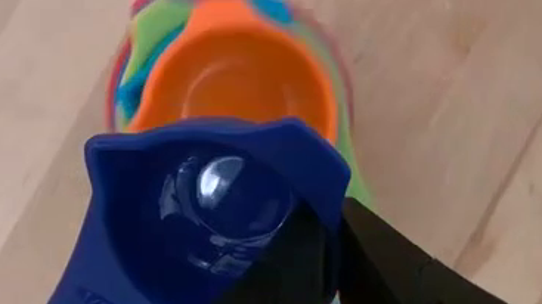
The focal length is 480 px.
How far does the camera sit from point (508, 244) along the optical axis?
0.751ft

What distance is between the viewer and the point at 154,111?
0.15 meters

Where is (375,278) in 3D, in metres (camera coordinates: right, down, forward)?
(0.015, 0.018, 0.068)

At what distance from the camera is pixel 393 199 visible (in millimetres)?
224

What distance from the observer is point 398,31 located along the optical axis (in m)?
0.22

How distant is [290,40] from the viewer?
149 millimetres

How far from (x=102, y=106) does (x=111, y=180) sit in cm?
12.0

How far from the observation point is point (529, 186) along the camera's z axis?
0.23 meters

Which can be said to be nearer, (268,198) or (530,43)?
(268,198)

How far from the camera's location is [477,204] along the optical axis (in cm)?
22.7

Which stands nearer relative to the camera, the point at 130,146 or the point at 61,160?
the point at 130,146

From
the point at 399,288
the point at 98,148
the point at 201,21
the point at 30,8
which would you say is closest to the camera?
the point at 399,288

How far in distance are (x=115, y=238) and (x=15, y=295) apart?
140 millimetres

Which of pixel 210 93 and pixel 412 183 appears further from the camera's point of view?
pixel 412 183

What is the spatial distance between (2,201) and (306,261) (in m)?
0.19

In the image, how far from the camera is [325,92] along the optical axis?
15.3cm

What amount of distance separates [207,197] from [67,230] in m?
0.13

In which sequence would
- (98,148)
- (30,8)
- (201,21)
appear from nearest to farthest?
1. (98,148)
2. (201,21)
3. (30,8)

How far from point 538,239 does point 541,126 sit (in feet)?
0.18

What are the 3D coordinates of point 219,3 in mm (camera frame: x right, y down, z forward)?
(-16, -46, 148)

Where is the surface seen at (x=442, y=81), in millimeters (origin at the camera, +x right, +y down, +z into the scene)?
(81, -33, 222)

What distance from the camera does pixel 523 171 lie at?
0.744 ft
